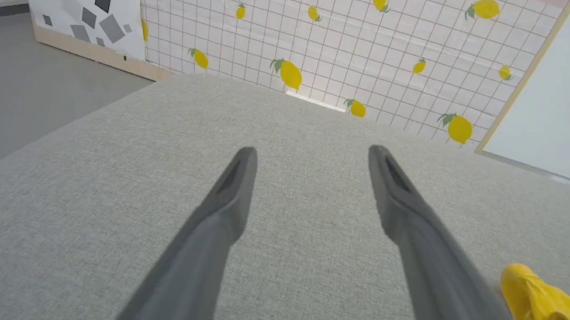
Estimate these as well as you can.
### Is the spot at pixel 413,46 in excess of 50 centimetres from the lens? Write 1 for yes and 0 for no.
1

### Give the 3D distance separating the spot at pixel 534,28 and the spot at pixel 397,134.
65.7 centimetres

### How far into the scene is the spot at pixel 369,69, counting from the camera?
89.1 centimetres

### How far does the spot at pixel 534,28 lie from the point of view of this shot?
69.9 centimetres

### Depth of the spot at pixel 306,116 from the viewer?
42.1 centimetres

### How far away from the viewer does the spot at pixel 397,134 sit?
43.6 centimetres

